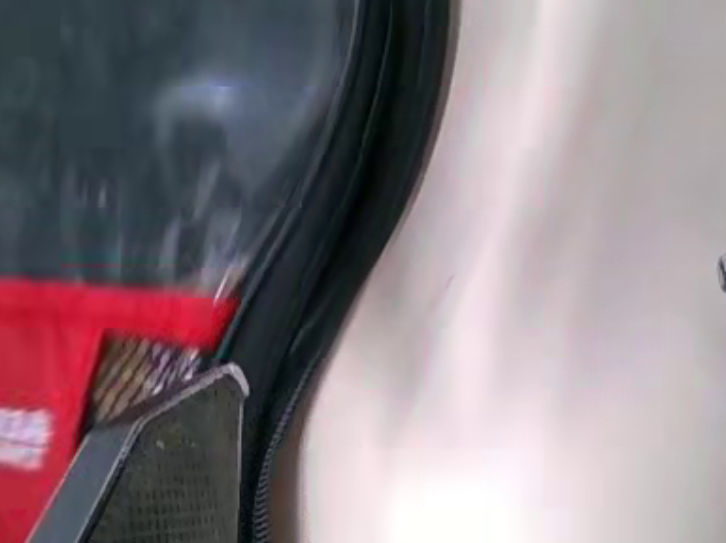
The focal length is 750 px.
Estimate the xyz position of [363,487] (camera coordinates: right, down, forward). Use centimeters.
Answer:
(0.0, 4.5, 15.3)

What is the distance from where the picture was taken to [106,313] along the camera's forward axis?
160mm

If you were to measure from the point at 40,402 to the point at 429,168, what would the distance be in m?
0.101

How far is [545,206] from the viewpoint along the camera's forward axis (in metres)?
0.143

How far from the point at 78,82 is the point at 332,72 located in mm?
65

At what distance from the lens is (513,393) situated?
0.142 meters

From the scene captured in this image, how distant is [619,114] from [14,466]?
6.03 inches

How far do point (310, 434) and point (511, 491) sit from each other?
46 millimetres

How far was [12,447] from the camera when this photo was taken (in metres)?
0.175

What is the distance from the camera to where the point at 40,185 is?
177 millimetres

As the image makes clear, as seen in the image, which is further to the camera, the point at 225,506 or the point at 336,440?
the point at 336,440

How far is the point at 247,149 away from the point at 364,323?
43 mm

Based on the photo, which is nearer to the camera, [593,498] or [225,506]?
[225,506]

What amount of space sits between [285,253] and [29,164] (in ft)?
0.240

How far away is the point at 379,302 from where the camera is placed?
15.7 centimetres

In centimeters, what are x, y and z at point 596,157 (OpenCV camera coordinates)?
(4.5, -2.2, 14.0)

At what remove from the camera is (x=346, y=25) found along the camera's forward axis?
5.84 inches

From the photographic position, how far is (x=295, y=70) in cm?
14.5

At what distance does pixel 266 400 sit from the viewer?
6.44 inches

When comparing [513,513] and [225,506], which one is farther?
[513,513]

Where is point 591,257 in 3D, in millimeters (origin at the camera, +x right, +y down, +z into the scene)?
(43, -3, 138)
